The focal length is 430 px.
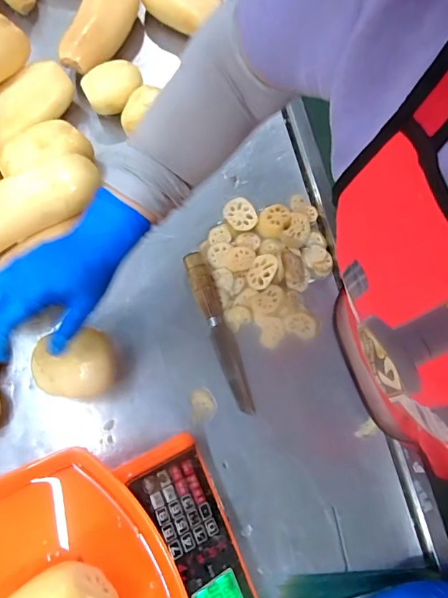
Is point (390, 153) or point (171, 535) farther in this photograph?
point (171, 535)

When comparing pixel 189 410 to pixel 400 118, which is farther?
pixel 189 410

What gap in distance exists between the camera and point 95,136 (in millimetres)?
612

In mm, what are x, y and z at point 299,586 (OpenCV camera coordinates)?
(83, 314, 452)

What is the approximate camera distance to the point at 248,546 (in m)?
0.465

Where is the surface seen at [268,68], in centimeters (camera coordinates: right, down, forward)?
(3.3, -16.7, 33.2)

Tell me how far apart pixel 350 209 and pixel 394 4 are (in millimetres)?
105

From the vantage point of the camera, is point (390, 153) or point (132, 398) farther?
point (132, 398)

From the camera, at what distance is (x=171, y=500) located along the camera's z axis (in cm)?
42.6

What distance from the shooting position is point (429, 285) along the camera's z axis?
24.2 centimetres

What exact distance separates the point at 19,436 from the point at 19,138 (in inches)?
14.35

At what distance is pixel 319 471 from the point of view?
0.492 meters

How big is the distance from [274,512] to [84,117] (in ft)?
1.890

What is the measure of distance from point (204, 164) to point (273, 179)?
0.194m

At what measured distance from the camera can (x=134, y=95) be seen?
1.858 ft

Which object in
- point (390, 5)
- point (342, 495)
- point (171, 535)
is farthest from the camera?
point (342, 495)

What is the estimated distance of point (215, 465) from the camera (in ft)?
1.607

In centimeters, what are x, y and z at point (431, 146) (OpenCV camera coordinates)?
(10.3, -7.5, 22.3)

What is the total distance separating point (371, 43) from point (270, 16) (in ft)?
0.327

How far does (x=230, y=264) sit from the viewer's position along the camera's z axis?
1.804 feet

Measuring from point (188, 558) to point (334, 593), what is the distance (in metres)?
0.175

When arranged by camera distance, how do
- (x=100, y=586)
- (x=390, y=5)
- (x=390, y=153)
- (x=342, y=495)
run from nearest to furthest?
(x=390, y=5), (x=390, y=153), (x=100, y=586), (x=342, y=495)

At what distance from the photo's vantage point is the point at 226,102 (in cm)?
39.7
